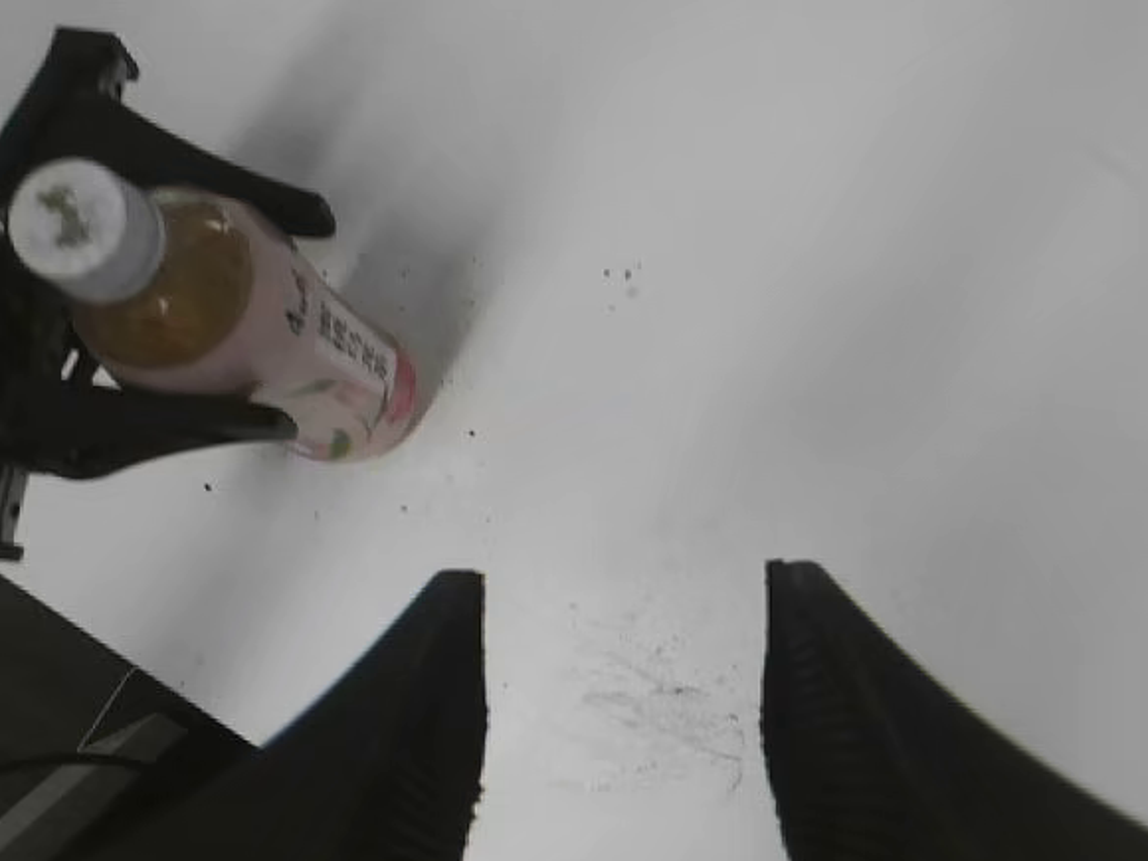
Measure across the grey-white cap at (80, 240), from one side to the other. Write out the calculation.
Physical span ~ 2.9 cm
Edges: (53, 282), (120, 179)
Span in pixels = sqrt((120 - 53)**2 + (282 - 179)**2) = 123 px
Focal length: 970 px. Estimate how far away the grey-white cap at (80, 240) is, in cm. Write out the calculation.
Distance from the camera = focal length * physical span / span in pixels = 970 * 2.9 / 123 = 22.9 cm
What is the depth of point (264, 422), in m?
0.287
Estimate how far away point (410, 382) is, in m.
0.418
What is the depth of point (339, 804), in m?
0.071
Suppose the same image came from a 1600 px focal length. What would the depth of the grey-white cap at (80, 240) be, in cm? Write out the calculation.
Distance from the camera = focal length * physical span / span in pixels = 1600 * 2.9 / 123 = 37.7 cm
